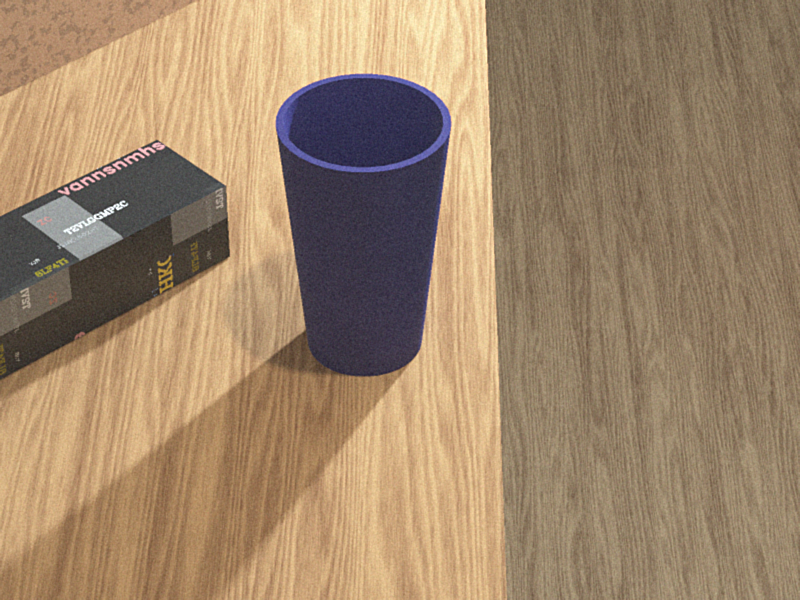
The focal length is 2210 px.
Measure pixel <789, 551> to the cup seen at <364, 214>, straight line. [millimeters] Just the number.
=> 1381
From the viewpoint of this shot, is the cup seen at <364, 214> under 600 mm away? (yes/no)
=> no
Which is more close to camera, pixel <705, 350> or pixel <247, 108>?
=> pixel <247, 108>
How far are pixel <494, 384> and pixel <705, 350> from each other (millimeters)? Just the number.
=> 1503
Depth reading at pixel <494, 384> (millimeters)? Just the number.
=> 861
Compare the depth of pixel <789, 551> and pixel <373, 279>; which is closer to the camera?
=> pixel <373, 279>
So how far away from us is pixel <78, 328> in this picture (millimeters)? Just the number.
=> 878
Where along the depth axis is pixel <725, 101>, counting from the camera (millimeters)? Just the number.
=> 2709
